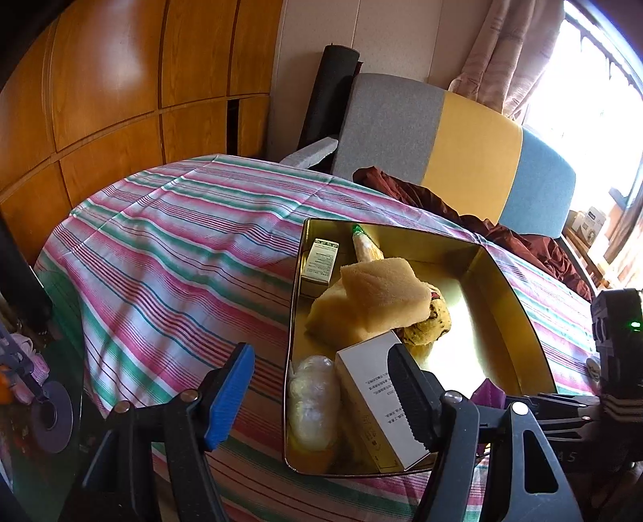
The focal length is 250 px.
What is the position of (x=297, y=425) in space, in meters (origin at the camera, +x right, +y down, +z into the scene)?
(-0.015, 0.098, 0.146)

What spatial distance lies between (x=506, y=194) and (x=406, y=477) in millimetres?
1077

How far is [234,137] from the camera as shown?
0.965 metres

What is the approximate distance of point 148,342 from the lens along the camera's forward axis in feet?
0.666

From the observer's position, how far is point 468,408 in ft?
0.208

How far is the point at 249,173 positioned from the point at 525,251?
27.35 inches

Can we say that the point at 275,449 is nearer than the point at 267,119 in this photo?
Yes

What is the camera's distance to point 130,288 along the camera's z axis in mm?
245

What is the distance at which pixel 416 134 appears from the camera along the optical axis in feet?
2.624

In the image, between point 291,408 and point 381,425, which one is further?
point 291,408

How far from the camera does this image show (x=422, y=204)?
1.849 feet

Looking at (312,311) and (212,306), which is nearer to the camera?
(312,311)

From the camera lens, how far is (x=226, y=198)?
0.429 meters

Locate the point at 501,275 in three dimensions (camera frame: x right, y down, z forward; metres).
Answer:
(0.251, -0.007, 0.274)

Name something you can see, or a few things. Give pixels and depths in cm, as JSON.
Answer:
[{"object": "small box", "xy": [319, 261], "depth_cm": 27.4}, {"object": "brown cloth", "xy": [434, 197], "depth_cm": 55.2}, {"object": "white box", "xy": [373, 401], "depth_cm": 14.3}]

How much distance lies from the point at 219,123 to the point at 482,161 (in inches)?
43.83

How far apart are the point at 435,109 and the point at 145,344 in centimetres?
111.5

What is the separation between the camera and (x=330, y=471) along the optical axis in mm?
150
